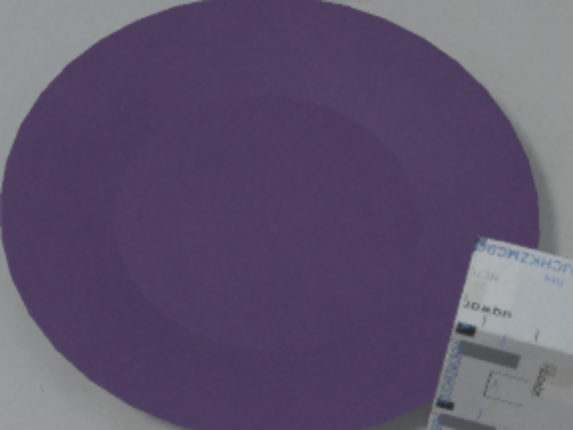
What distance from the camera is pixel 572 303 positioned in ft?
2.027

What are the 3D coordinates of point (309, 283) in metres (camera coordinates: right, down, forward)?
(0.011, 0.034, 0.823)

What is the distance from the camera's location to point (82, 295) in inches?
31.61

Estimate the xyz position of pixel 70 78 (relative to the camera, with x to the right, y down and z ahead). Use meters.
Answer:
(-0.113, -0.071, 0.868)

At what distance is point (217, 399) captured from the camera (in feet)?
2.536

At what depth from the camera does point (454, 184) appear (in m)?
0.854

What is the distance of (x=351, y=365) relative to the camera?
79.3 centimetres

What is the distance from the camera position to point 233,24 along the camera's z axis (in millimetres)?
898

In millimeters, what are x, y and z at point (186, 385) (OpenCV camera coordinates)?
(-47, 79, 777)

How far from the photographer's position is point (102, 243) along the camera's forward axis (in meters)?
0.827

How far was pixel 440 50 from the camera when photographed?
2.916 feet

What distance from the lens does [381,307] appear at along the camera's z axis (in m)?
0.818
